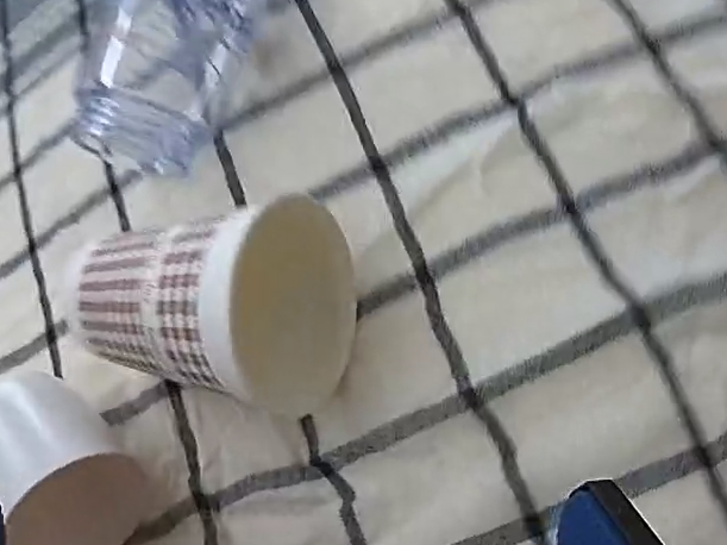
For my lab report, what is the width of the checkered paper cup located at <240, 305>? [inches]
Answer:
2.2 inches
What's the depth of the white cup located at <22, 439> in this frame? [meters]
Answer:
I'd estimate 0.242 meters.
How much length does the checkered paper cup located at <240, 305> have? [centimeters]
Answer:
around 9.6 centimeters
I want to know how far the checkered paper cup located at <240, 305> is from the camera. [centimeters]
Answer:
Roughly 21.3 centimeters from the viewpoint.
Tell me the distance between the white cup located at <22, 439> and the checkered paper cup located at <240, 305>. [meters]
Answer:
Close to 0.097 meters.
